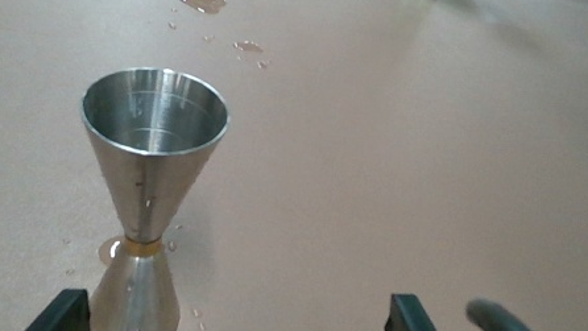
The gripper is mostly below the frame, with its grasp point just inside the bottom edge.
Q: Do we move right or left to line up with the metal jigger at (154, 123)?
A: left
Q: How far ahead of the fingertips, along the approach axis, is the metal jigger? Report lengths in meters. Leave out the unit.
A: 0.029
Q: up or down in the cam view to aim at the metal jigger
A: up
